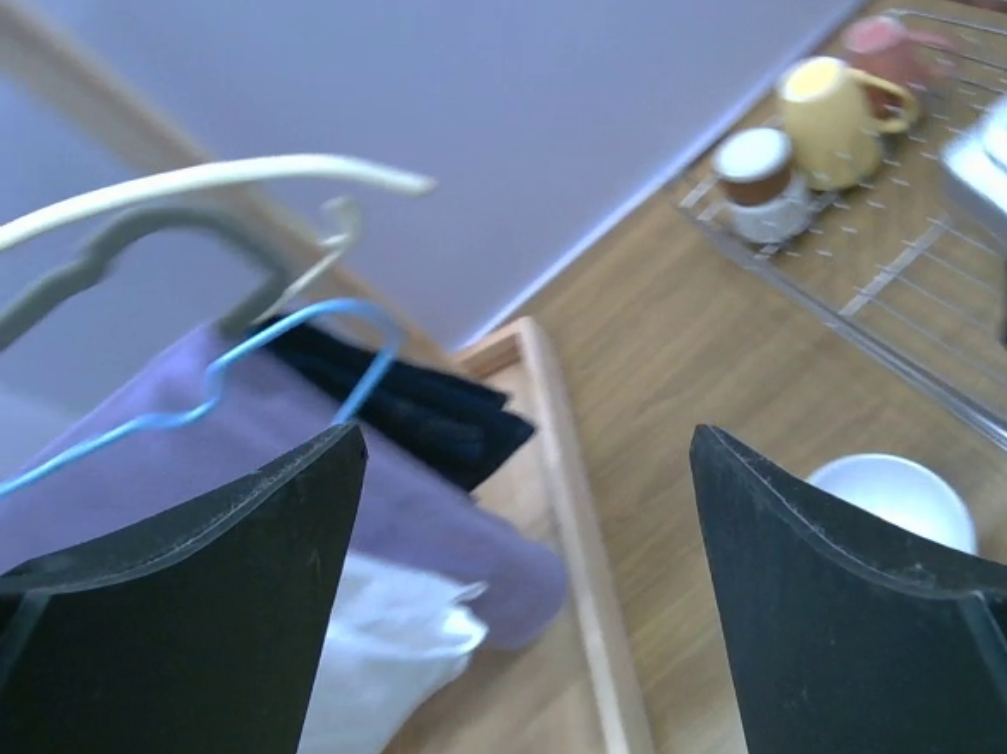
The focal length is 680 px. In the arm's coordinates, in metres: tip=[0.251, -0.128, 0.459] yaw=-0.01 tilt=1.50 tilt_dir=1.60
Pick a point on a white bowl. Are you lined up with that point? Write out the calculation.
White bowl: at (887, 486)
Where the gripper would land if it went straight down: (842, 701)
Gap right in the picture ≈ 0.068 m
Gap up in the picture ≈ 0.135 m
Picture right, in the arm's axes = (cos(yaw), sin(yaw)) = (cos(-0.01), sin(-0.01)) = (1.000, -0.010)
Picture up, in the arm's axes = (-sin(yaw), cos(yaw)) = (0.010, 1.000)
Move = gap right × picture right + gap up × picture up = 0.068 × (1.000, -0.010) + 0.135 × (0.010, 1.000) = (0.069, 0.134) m
New position = tip + move = (0.251, -0.128) + (0.069, 0.134) = (0.320, 0.006) m
Distance to move = √(0.069² + 0.134²) = 0.151 m
Lined up (within 0.02 m)? 0.151 ≥ 0.02, so no
